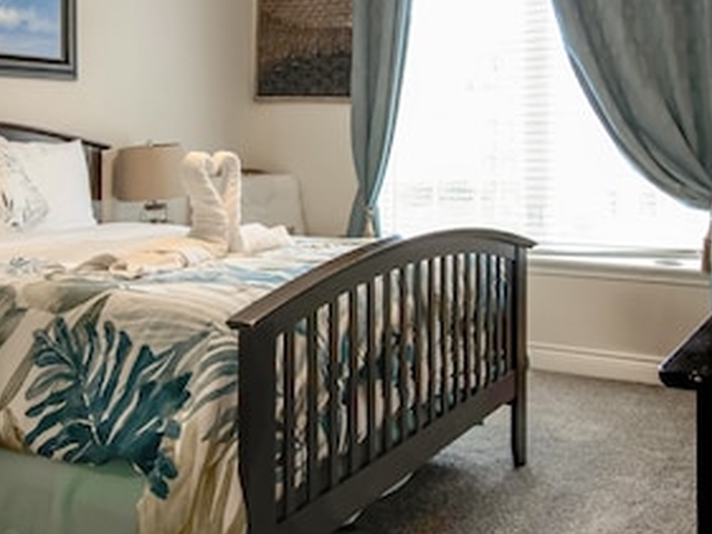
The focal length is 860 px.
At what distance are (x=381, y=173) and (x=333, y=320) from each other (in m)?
2.82

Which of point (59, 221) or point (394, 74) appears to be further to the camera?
point (394, 74)

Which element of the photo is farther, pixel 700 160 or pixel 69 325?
pixel 700 160

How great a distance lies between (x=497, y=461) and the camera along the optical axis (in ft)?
10.0

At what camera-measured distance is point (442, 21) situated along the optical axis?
4.56 meters

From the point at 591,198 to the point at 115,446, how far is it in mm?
3061

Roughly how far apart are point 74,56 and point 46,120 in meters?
0.34

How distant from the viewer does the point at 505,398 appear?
292cm

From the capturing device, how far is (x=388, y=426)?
2209mm

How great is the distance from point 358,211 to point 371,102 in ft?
1.98

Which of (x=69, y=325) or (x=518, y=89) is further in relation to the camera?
(x=518, y=89)

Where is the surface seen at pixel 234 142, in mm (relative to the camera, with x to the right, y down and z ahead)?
(-731, -746, 5056)

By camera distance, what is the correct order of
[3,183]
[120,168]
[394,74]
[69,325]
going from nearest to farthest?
[69,325]
[3,183]
[120,168]
[394,74]

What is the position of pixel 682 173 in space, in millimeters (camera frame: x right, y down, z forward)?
(1463, -428, 3917)

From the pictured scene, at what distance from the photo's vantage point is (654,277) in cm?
404

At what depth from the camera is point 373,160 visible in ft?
15.3

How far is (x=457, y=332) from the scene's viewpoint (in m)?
2.60

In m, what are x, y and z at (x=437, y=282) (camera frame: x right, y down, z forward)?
(0.23, 0.04, 2.49)

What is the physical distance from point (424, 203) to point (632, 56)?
52.4 inches

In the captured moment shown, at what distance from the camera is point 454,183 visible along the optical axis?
4628 millimetres

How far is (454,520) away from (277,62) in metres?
3.19

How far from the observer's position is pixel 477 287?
2740 mm

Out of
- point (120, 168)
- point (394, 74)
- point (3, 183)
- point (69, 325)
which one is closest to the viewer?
point (69, 325)
